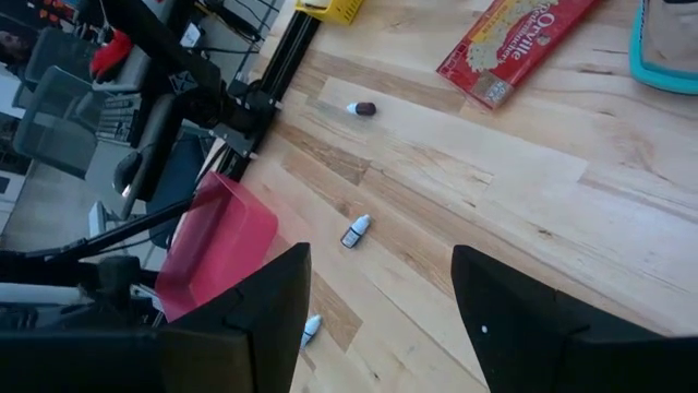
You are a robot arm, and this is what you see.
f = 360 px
- Report the horizontal and vertical correction that brings the gripper in line with the red food packet. Give it in mm. No need to be exact.
- 169 millimetres to the right; 92 millimetres up
- Side offset from my fingertips to the bottle at (357, 229), in mm? No need to be exact.
- 3 millimetres to the left
- What is the depth gap between the gripper fingertips and the red food packet, along the approach direction only, in mm? No need to be exact.
- 319 millimetres
- Along the gripper's pointing direction, would the bottle at (357, 229) lie beyond a 500 millimetres advance? Yes or no?
- no
